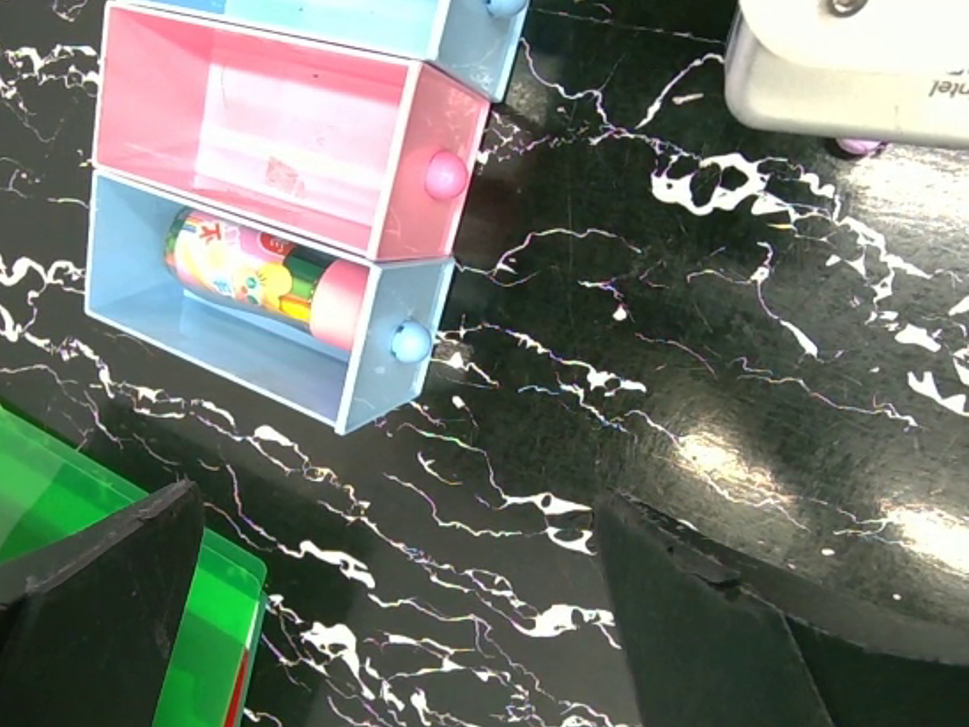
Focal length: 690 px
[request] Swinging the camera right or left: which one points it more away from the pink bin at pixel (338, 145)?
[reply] Right
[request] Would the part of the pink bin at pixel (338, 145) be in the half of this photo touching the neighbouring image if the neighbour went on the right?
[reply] No
